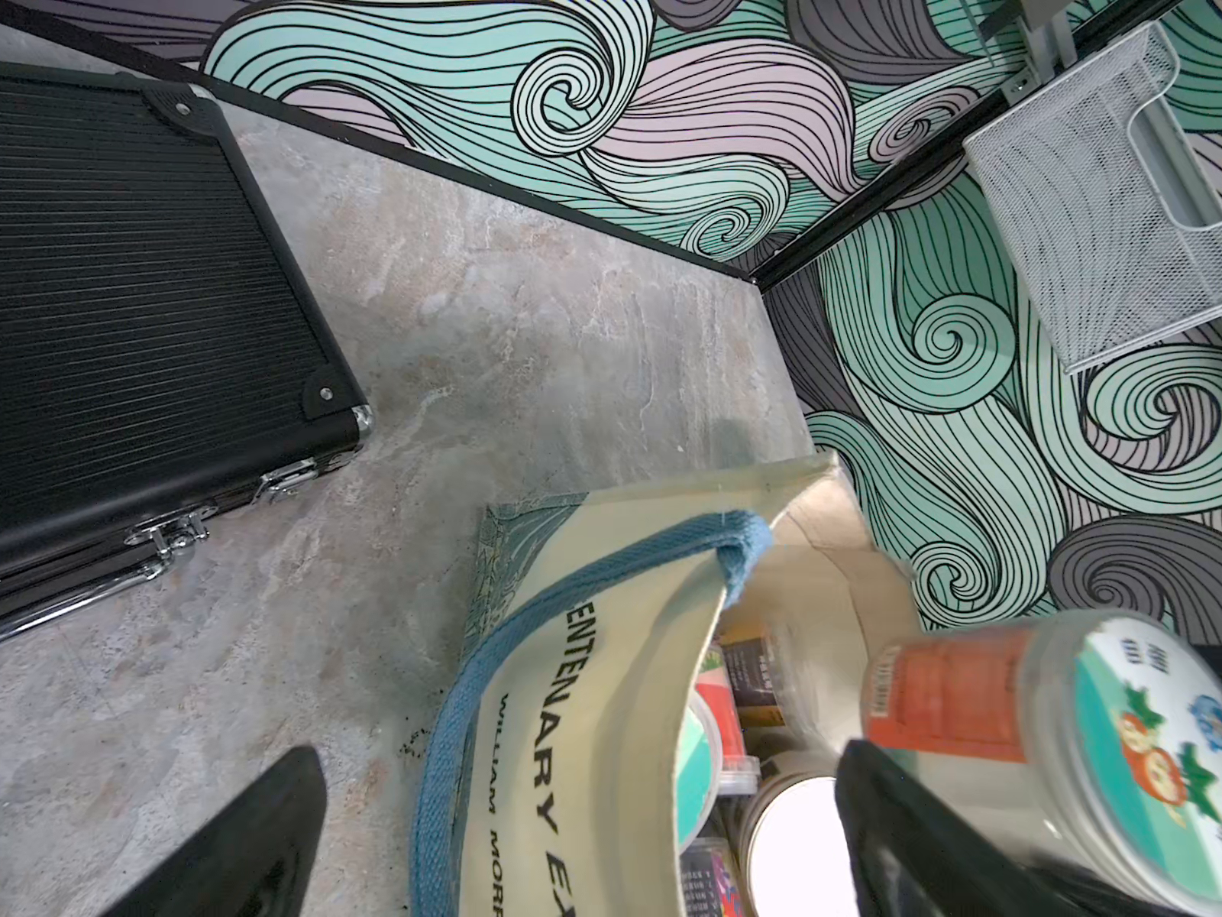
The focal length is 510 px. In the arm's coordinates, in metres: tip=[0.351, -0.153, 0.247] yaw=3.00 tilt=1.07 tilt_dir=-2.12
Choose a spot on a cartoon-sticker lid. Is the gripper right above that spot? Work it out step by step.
Cartoon-sticker lid: at (1171, 756)
Going straight down, the gripper lands at: (308, 750)
Offset right in the picture ≈ 0.194 m
Offset up in the picture ≈ -0.001 m
Picture right, in the arm's axes = (cos(yaw), sin(yaw)) = (cos(3.00), sin(3.00)) = (-0.990, 0.141)
Picture up, in the arm's axes = (-sin(yaw), cos(yaw)) = (-0.141, -0.990)
Move = offset right × picture right + offset up × picture up = 0.194 × (-0.990, 0.141) + (-0.001) × (-0.141, -0.990) = (-0.192, 0.028) m
Target = tip + move = (0.351, -0.153) + (-0.192, 0.028) = (0.159, -0.125) m
Length of the move = √((-0.192)² + 0.028²) = 0.194 m
Lined up (within 0.02 m)? 0.194 ≥ 0.02, so no
